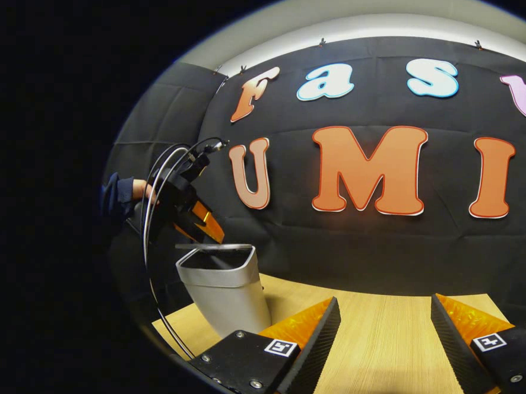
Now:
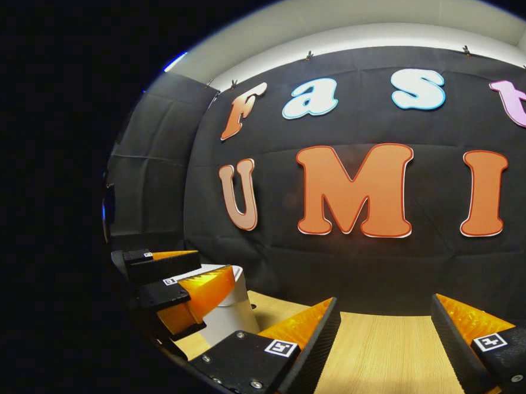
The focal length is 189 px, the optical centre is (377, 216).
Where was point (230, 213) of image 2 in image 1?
[240, 192]
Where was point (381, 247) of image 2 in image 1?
[393, 225]
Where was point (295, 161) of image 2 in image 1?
[312, 140]
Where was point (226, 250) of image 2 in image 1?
[234, 231]
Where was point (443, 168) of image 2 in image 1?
[455, 151]
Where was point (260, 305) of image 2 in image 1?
[269, 286]
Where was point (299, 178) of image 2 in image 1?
[315, 157]
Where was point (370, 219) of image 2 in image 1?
[384, 197]
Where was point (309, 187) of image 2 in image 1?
[325, 165]
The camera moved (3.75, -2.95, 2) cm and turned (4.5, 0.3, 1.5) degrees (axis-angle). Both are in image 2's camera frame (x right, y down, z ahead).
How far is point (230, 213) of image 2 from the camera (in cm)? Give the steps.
Match in image 1: (240, 192)
Lens distortion: too large to triangulate
Depth ~ 61.0 cm
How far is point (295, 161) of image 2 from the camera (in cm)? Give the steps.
Match in image 1: (312, 140)
Lens distortion: too large to triangulate
Depth ~ 54.9 cm
